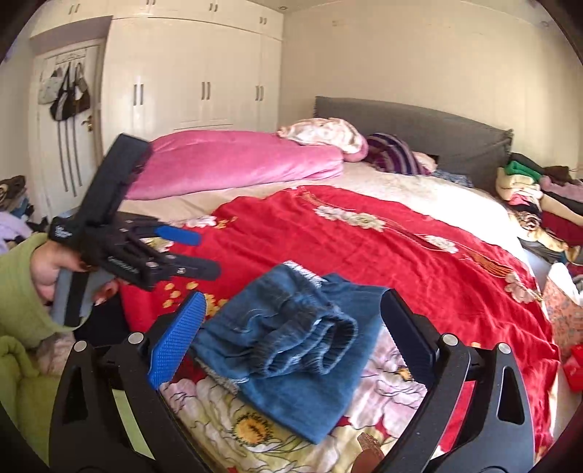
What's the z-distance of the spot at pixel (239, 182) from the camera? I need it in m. 0.871
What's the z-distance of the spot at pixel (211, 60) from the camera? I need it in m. 1.897
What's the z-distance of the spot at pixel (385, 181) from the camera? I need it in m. 1.179
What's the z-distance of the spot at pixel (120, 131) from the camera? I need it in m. 1.553
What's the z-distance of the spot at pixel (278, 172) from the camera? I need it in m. 0.944
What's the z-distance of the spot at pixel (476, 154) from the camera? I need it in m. 1.374
